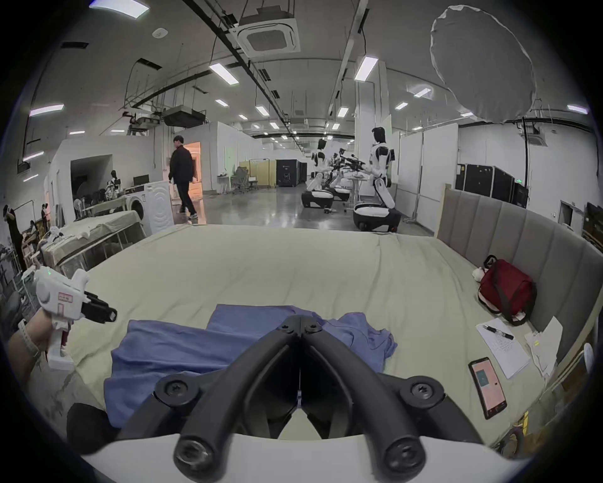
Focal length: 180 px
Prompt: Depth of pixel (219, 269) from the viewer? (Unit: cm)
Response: 62.9 cm

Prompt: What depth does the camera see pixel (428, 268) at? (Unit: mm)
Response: 637 mm

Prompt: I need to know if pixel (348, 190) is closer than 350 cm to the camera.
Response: No

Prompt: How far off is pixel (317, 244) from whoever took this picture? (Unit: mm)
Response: 876 mm

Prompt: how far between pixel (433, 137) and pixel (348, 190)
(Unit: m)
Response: 2.852 m

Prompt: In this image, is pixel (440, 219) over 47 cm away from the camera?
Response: Yes

